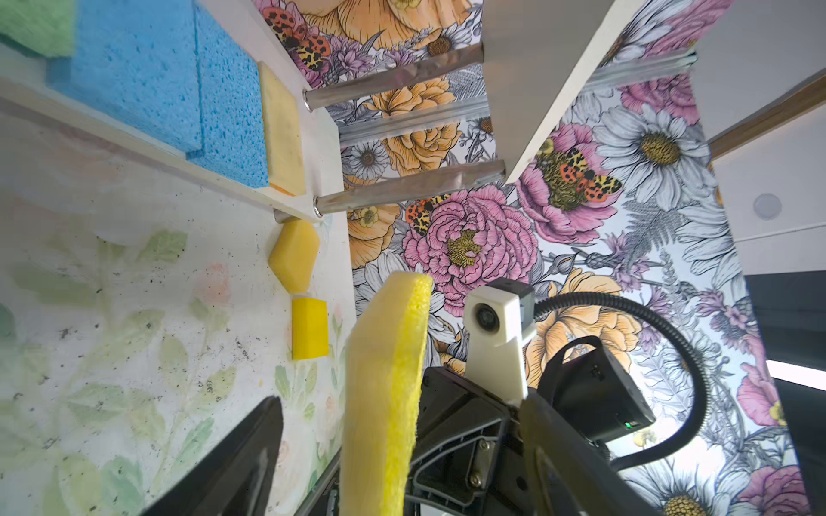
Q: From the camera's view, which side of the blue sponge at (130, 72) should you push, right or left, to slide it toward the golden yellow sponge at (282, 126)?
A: Left
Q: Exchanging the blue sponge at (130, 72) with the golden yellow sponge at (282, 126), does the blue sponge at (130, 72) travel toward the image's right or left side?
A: Right
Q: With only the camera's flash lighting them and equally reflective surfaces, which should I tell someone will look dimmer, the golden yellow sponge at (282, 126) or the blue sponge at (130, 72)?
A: The golden yellow sponge
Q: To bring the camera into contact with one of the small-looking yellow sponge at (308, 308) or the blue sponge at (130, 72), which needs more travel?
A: The small-looking yellow sponge
